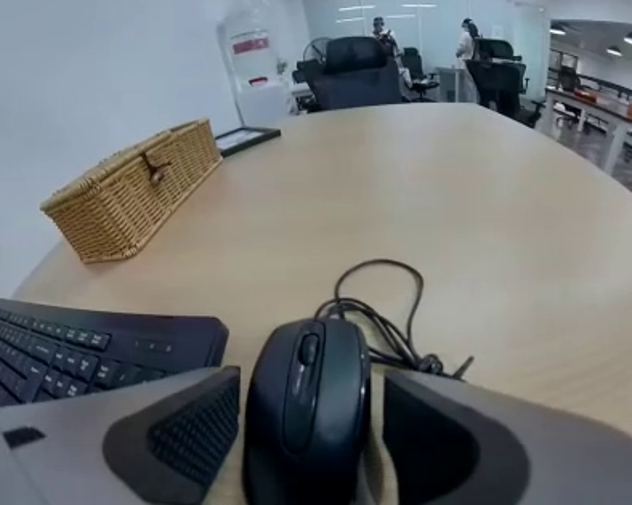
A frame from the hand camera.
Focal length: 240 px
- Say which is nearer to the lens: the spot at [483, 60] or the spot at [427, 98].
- The spot at [483, 60]
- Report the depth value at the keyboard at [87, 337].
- 13.2 cm
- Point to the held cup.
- Not in view
